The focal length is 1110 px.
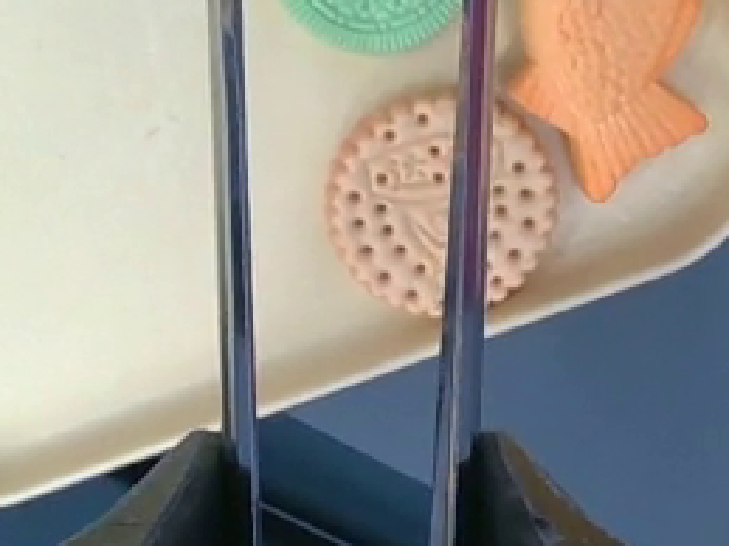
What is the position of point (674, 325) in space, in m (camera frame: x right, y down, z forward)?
(0.070, 0.012, 0.249)

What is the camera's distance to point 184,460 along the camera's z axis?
4.97 inches

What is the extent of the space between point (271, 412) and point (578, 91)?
9.7 cm

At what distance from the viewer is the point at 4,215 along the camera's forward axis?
246mm

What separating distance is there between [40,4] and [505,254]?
0.111 m

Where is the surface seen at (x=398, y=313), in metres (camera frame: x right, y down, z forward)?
(0.008, 0.009, 0.246)

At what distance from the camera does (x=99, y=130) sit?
0.787 ft

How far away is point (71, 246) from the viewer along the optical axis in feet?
0.812

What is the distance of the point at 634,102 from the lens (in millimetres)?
221

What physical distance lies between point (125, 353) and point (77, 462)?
2.8 cm

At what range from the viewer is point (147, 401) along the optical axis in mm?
257

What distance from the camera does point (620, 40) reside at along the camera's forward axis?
0.705 feet

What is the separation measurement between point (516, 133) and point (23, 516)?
0.150 m

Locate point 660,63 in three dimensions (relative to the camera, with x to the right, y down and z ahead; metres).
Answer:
(0.059, -0.042, 0.220)

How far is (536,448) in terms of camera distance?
259 millimetres

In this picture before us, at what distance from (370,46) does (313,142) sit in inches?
0.99

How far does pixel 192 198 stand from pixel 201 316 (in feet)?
0.090

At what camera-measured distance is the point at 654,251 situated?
0.774 feet
